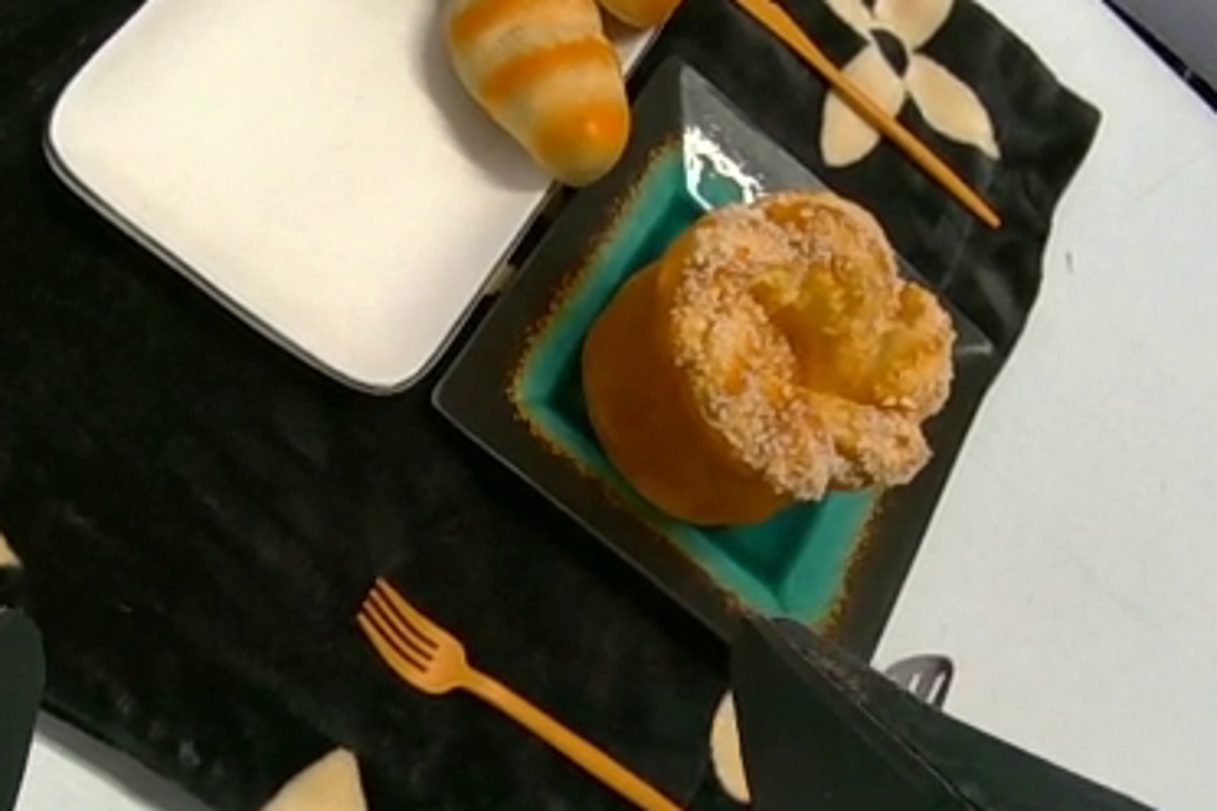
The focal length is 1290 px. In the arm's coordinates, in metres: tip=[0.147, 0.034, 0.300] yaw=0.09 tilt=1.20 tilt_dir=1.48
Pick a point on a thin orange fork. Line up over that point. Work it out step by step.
Thin orange fork: pixel (420, 649)
Spot straight below the gripper: (29, 778)
Error right in the image ~ 0.125 m
Error up in the image ~ 0.048 m
Image right, in the arm's axes = (cos(yaw), sin(yaw)) = (cos(0.09), sin(0.09)) = (0.996, 0.090)
Image up, in the arm's axes = (-sin(yaw), cos(yaw)) = (-0.090, 0.996)
Move = error right * image right + error up * image up = 0.125 * (0.996, 0.090) + 0.048 * (-0.090, 0.996) = (0.120, 0.059) m
Goal = tip + move = (0.147, 0.034) + (0.120, 0.059) = (0.267, 0.093) m
Distance to move = sqrt(0.120**2 + 0.059**2) = 0.134 m
Lined up already (within 0.02 m)? 0.134 >= 0.02, so no
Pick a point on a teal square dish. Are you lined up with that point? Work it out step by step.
Teal square dish: pixel (826, 567)
Spot straight below the gripper: (29, 778)
Error right in the image ~ 0.303 m
Error up in the image ~ 0.093 m
Image right, in the arm's axes = (cos(yaw), sin(yaw)) = (cos(0.09), sin(0.09)) = (0.996, 0.090)
Image up, in the arm's axes = (-sin(yaw), cos(yaw)) = (-0.090, 0.996)
Move = error right * image right + error up * image up = 0.303 * (0.996, 0.090) + 0.093 * (-0.090, 0.996) = (0.293, 0.120) m
Goal = tip + move = (0.147, 0.034) + (0.293, 0.120) = (0.440, 0.154) m
Distance to move = sqrt(0.293**2 + 0.120**2) = 0.317 m
Lined up (within 0.02 m)? 0.317 >= 0.02, so no
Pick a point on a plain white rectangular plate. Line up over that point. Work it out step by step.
Plain white rectangular plate: pixel (273, 125)
Spot straight below the gripper: (29, 778)
Error right in the image ~ 0.061 m
Error up in the image ~ 0.233 m
Image right, in the arm's axes = (cos(yaw), sin(yaw)) = (cos(0.09), sin(0.09)) = (0.996, 0.090)
Image up, in the arm's axes = (-sin(yaw), cos(yaw)) = (-0.090, 0.996)
Move = error right * image right + error up * image up = 0.061 * (0.996, 0.090) + 0.233 * (-0.090, 0.996) = (0.040, 0.238) m
Goal = tip + move = (0.147, 0.034) + (0.040, 0.238) = (0.187, 0.272) m
Distance to move = sqrt(0.040**2 + 0.238**2) = 0.241 m
Lined up already (within 0.02 m)? 0.241 >= 0.02, so no
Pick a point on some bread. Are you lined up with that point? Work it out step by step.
Bread: pixel (528, 44)
Spot straight below the gripper: (29, 778)
Error right in the image ~ 0.144 m
Error up in the image ~ 0.265 m
Image right, in the arm's axes = (cos(yaw), sin(yaw)) = (cos(0.09), sin(0.09)) = (0.996, 0.090)
Image up, in the arm's axes = (-sin(yaw), cos(yaw)) = (-0.090, 0.996)
Move = error right * image right + error up * image up = 0.144 * (0.996, 0.090) + 0.265 * (-0.090, 0.996) = (0.120, 0.277) m
Goal = tip + move = (0.147, 0.034) + (0.120, 0.277) = (0.267, 0.311) m
Distance to move = sqrt(0.120**2 + 0.277**2) = 0.302 m
Lined up (within 0.02 m)? 0.302 >= 0.02, so no
